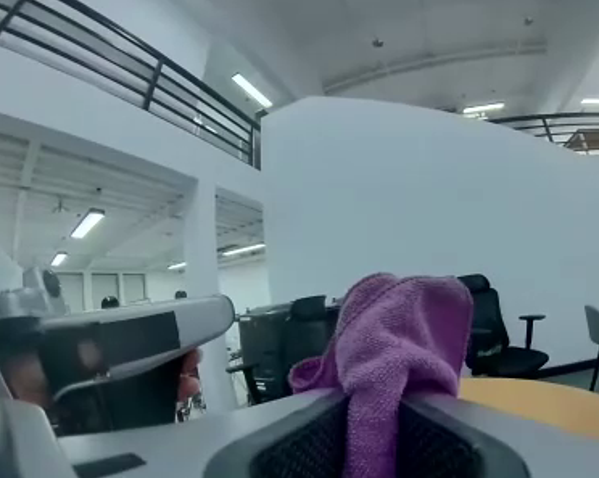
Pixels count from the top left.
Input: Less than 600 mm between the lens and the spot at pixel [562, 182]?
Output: no
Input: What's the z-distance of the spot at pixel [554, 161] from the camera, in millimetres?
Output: 1526 mm
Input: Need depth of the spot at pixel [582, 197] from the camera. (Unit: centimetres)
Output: 134.5 cm
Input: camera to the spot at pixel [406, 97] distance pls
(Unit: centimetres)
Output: 569.8 cm
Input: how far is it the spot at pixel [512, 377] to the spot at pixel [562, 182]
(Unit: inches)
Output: 78.6 in
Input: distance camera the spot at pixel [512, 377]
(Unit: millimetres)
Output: 985 mm
